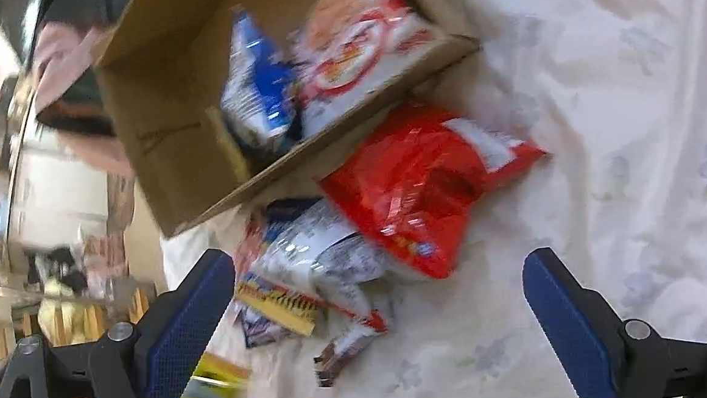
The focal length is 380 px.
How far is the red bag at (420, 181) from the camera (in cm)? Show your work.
True size ~ 7.8 cm
Edges: (374, 241), (469, 121)
Size in the image = sqrt((469 - 374)**2 + (241 - 121)**2) = 153 px
Depth = focal length * true size / size in the image = 380 * 7.8 / 153 = 19.4 cm
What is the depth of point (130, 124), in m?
0.29
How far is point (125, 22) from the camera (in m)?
0.25
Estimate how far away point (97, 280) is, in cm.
165.6
